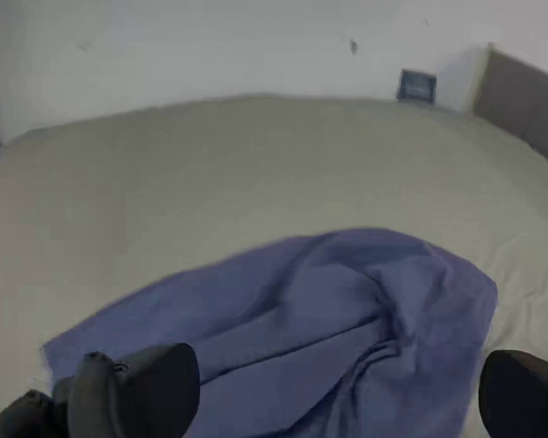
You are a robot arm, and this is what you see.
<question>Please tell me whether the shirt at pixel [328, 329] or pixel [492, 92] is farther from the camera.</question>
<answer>pixel [492, 92]</answer>
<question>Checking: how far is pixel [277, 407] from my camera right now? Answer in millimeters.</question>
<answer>around 205 mm</answer>
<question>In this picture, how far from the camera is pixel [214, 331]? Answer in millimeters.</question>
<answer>around 269 mm</answer>
